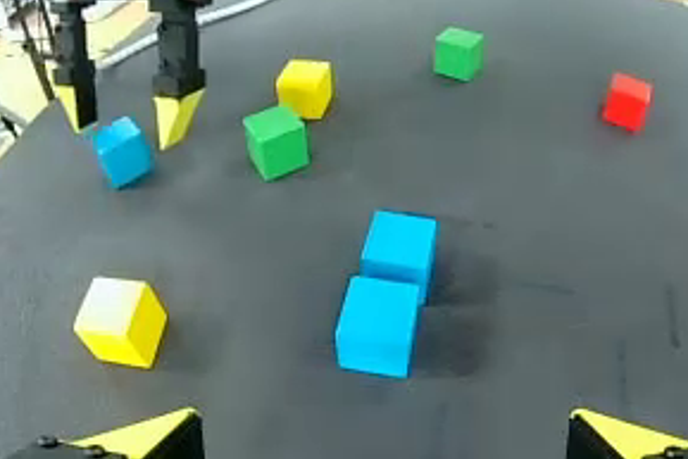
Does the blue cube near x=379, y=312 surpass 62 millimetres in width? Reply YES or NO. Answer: NO.
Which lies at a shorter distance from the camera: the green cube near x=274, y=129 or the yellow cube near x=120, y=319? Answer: The yellow cube.
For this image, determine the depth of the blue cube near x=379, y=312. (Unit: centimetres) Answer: 20.1 centimetres.
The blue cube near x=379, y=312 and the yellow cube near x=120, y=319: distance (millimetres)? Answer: 113 millimetres.
